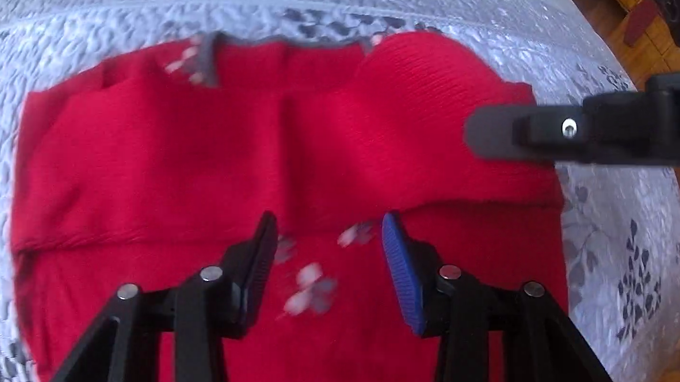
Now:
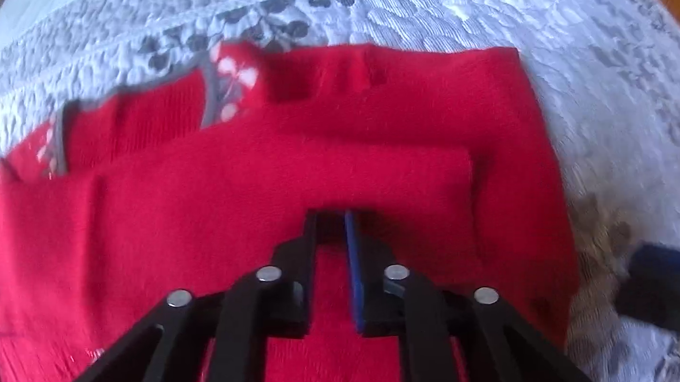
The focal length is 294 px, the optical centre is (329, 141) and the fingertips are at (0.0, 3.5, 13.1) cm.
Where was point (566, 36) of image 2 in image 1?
[554, 86]
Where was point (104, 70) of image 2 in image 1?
[246, 19]
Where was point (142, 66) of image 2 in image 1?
[290, 29]
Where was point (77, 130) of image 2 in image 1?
[230, 57]
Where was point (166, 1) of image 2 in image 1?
out of view
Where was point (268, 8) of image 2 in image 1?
[389, 23]
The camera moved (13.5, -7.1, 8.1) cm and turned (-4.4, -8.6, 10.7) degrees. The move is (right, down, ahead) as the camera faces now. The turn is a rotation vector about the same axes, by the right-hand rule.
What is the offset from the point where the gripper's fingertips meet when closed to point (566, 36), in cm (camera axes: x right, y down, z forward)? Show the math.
Match in image 1: (554, 86)
Lens distortion: too large to triangulate
Depth by eye ≈ 17.2 cm
Right of the camera ≈ 19.6 cm
Down from the camera ≈ -8.7 cm
Offset = (right, down, depth) − fingertips = (19.6, -8.7, 17.2) − (0.0, 3.5, 13.1) = (19.6, -12.2, 4.1) cm
Is that point where the fingertips would close? no
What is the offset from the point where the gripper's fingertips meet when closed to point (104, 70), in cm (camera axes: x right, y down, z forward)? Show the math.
Match in image 1: (246, 19)
Lens distortion: too large to triangulate
Depth by eye ≈ 20.0 cm
Right of the camera ≈ -20.2 cm
Down from the camera ≈ -6.4 cm
Offset = (right, down, depth) − fingertips = (-20.2, -6.4, 20.0) − (0.0, 3.5, 13.1) = (-20.2, -9.9, 6.9) cm
Is that point where the fingertips would close? no
